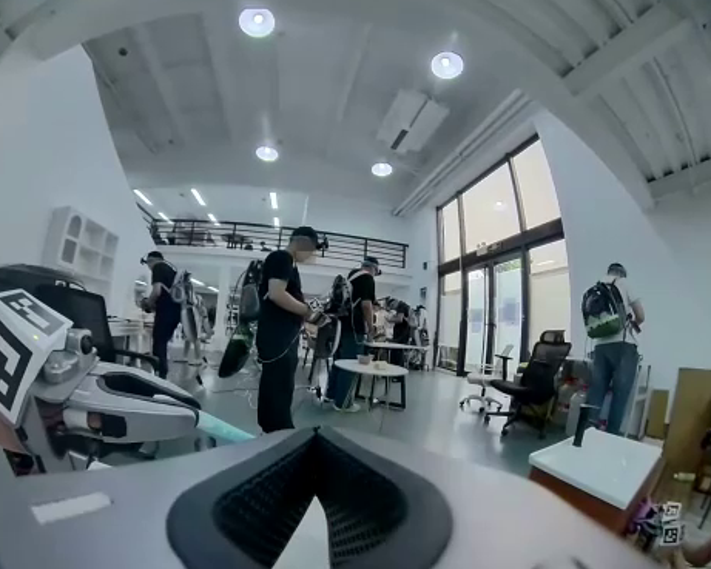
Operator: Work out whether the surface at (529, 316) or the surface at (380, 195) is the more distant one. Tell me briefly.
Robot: The surface at (380, 195) is deeper.
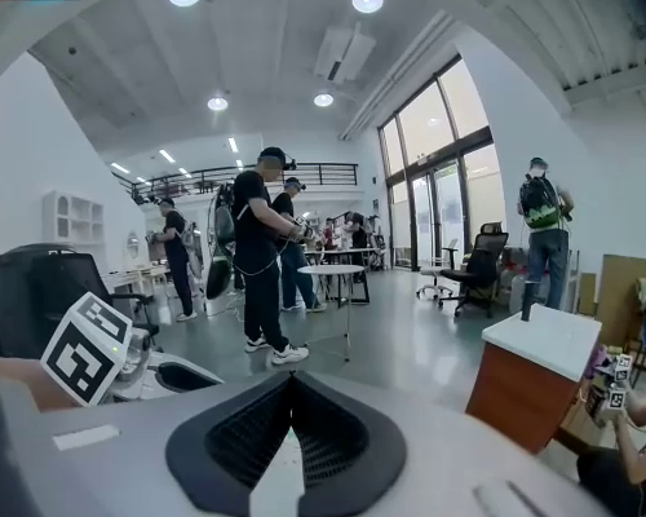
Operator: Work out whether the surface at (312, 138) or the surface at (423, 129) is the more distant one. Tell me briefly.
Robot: The surface at (312, 138) is deeper.
